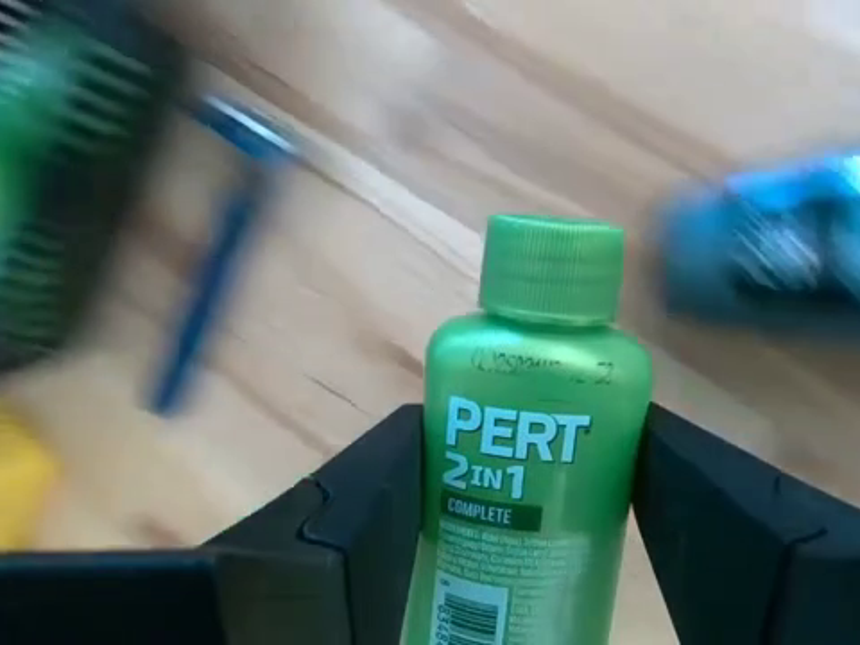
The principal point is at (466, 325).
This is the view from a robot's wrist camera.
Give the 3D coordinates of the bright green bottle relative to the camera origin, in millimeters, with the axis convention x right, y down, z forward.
[7, 17, 84]
